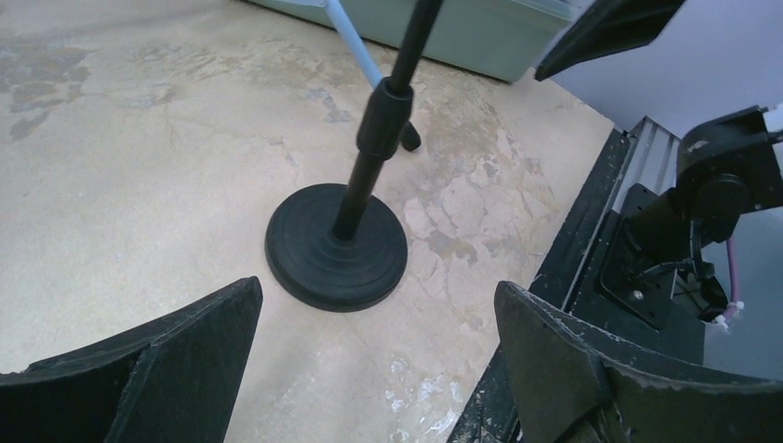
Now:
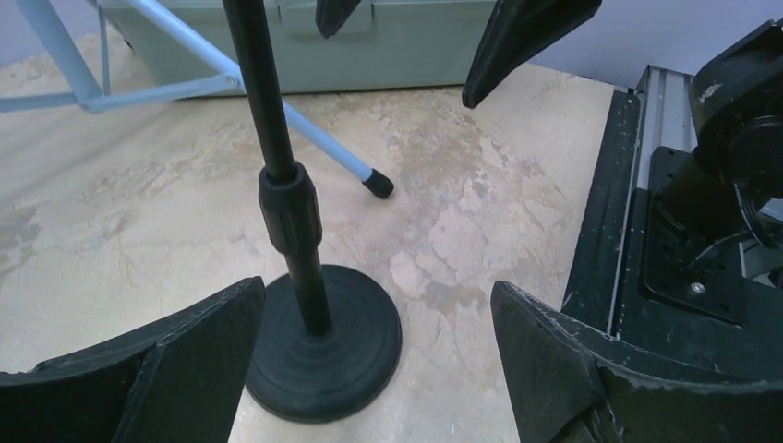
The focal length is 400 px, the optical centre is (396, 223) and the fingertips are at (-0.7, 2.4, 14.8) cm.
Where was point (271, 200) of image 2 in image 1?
[384, 106]
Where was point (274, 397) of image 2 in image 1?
[297, 277]
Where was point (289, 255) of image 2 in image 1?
[367, 156]
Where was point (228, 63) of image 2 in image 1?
out of view
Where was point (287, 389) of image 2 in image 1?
[309, 273]
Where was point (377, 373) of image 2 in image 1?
[384, 284]
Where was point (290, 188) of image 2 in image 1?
[403, 100]
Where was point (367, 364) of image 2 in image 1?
[378, 274]
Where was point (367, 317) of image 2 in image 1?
[384, 239]
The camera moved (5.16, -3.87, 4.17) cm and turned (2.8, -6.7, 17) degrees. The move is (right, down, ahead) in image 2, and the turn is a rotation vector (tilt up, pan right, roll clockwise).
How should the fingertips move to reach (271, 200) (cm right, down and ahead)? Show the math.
Match in image 1: (384, 106)
Lens distortion: small
With the camera's turn undone = (384, 106) rotated by (-2.8, 6.7, -17) degrees = (400, 128)
Disparity in x = 400 - 271 = 129 px
Pixels from centre = 400 - 396 = 4 px
Depth = (focal length * move right - pixels from centre * move ahead) / disparity = (400 * 5.16 - 4 * 4.17) / 129 = (2064 - 16.68) / 129 = 2047.32 / 129 = 15.9 cm
Right of the camera = (x - centre x) * depth / focal length = (271 - 396) * 15.9 / 400 = -5.0 cm
Down from the camera = (y - centre y) * depth / focal length = (200 - 223) * 15.9 / 400 = -0.9 cm
Offset = (right, down, depth) - fingertips = (-5.0, -0.9, 15.9) - (-0.7, 2.4, 14.8) = (-4.3, -3.3, 1.1) cm
Between the fingers? no
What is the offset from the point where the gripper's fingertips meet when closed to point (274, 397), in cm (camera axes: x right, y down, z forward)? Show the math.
Match in image 1: (297, 277)
Lens distortion: small
With the camera's turn undone = (297, 277) rotated by (-2.8, 6.7, -17) degrees = (367, 315)
Disparity in x = 367 - 274 = 93 px
Pixels from centre = 367 - 396 = -29 px
Depth = (focal length * move right - pixels from centre * move ahead) / disparity = (400 * 5.16 - (-29) * 4.17) / 93 = (2064 - (-120.93)) / 93 = 2184.93 / 93 = 23.5 cm
Right of the camera = (x - centre x) * depth / focal length = (274 - 396) * 23.5 / 400 = -7.2 cm
Down from the camera = (y - centre y) * depth / focal length = (397 - 223) * 23.5 / 400 = 10.2 cm
Offset = (right, down, depth) - fingertips = (-7.2, 10.2, 23.5) - (-0.7, 2.4, 14.8) = (-6.5, 7.8, 8.7) cm
Between the fingers? no
